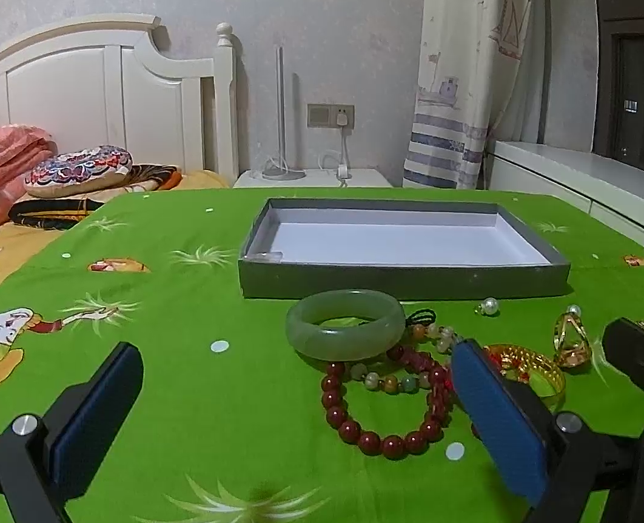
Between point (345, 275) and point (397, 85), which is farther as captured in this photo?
point (397, 85)

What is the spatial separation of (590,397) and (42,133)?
1.73 meters

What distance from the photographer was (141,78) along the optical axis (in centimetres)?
114.9

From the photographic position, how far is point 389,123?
1.34 m

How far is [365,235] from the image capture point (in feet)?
1.35

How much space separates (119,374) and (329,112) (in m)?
1.35

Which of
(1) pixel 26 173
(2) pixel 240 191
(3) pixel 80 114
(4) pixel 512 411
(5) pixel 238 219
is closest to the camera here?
(4) pixel 512 411

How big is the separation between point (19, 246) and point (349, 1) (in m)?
1.34

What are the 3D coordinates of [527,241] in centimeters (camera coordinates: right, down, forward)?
(22.5, -1.9, 36.5)

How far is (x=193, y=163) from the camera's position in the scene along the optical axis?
1310 millimetres

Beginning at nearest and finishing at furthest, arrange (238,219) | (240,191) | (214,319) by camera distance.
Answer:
(214,319), (238,219), (240,191)

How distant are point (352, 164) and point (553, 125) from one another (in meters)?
0.76

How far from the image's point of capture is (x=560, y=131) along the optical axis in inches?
34.65

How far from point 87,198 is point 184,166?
50.6cm

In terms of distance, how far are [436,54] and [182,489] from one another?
1176mm

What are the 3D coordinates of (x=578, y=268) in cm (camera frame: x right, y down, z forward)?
(28.6, 1.2, 34.5)

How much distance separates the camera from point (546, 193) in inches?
25.97

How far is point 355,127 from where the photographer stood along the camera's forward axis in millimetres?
1336

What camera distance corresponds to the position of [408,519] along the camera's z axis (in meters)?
0.13

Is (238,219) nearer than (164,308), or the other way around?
(164,308)

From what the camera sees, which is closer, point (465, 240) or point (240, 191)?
point (465, 240)

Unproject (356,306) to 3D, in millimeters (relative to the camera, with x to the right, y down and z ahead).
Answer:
(25, 33, 269)

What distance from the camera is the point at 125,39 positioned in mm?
1068
